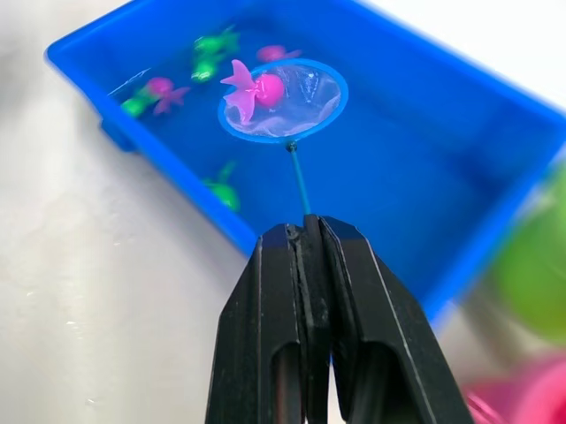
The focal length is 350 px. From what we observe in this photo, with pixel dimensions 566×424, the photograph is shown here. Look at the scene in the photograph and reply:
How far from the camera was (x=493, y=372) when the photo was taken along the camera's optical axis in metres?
0.201

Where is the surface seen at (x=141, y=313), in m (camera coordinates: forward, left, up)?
(0.242, 0.099, -0.073)

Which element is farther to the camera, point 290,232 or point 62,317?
point 62,317

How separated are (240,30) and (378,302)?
32.0 centimetres

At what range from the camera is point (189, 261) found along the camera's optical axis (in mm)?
254

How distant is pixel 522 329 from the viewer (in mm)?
210

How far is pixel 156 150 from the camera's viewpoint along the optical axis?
221 mm

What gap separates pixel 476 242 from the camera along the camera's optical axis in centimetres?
17.8

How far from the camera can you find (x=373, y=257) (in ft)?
0.227

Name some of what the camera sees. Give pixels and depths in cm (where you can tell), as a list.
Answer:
- net [280, 99]
- pink fish [257, 88]: 20.7 cm

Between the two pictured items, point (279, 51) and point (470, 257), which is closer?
point (470, 257)

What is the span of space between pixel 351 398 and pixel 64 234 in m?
0.281

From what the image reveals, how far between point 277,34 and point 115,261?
0.242 meters

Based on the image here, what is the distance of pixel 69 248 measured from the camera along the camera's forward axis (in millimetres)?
267

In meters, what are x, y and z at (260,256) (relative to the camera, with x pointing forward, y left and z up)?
(0.070, 0.005, -0.010)

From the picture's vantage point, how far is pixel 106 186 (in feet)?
0.939

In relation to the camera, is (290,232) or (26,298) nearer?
(290,232)

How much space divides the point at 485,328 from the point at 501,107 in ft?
0.461
